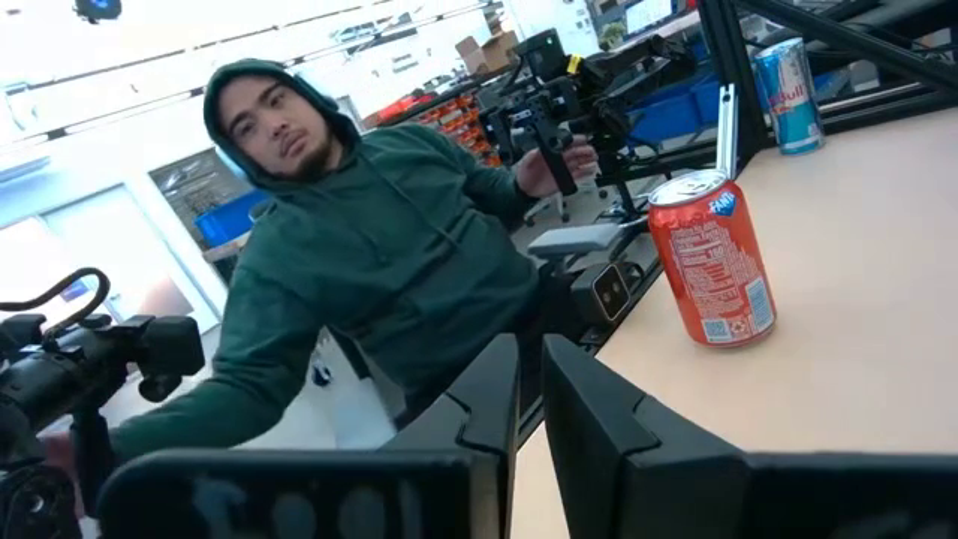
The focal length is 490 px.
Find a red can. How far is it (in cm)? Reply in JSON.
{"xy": [699, 222], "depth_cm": 30.8}
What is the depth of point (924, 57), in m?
0.560
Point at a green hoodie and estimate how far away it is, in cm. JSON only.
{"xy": [380, 259], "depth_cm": 63.7}
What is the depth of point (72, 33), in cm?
333.3
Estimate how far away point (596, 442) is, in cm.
7.2
